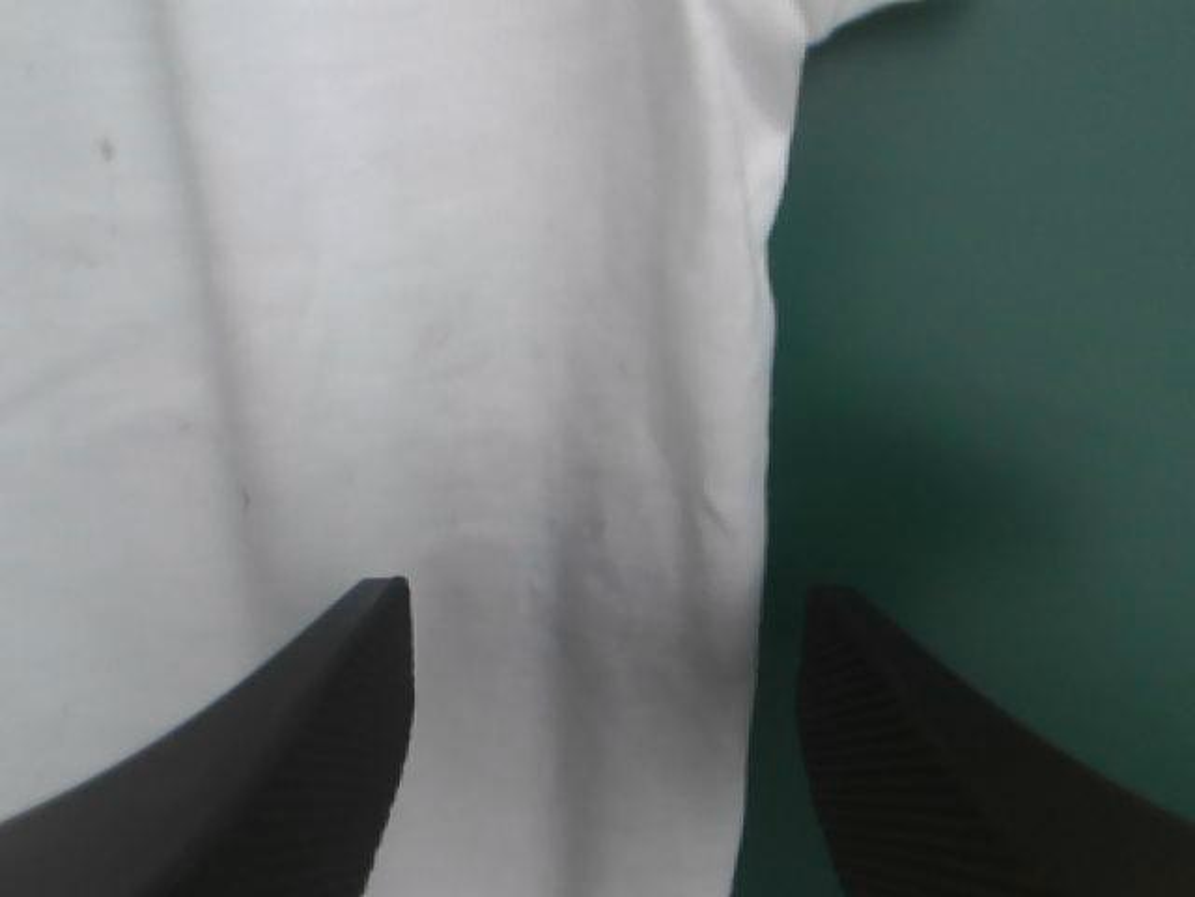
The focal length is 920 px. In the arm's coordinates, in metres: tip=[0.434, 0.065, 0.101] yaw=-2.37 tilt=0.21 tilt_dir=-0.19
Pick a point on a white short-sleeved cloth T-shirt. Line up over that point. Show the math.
White short-sleeved cloth T-shirt: at (383, 288)
Where the gripper would land: (617, 601)
Gap right in the image ≈ -0.035 m
Gap up in the image ≈ 0.045 m
Image right, in the arm's axes = (cos(yaw), sin(yaw)) = (cos(-2.37), sin(-2.37)) = (-0.717, -0.697)
Image up, in the arm's axes = (-sin(yaw), cos(yaw)) = (0.697, -0.717)
Move = gap right · image right + gap up · image up = -0.035 · (-0.717, -0.697) + 0.045 · (0.697, -0.717) = (0.056, -0.008) m
Goal = tip + move = (0.434, 0.065) + (0.056, -0.008) = (0.490, 0.057) m
Distance to move = √(0.056² + (-0.008)²) = 0.057 m
Lined up to begin with (within 0.02 m)? 0.057 ≥ 0.02, so no
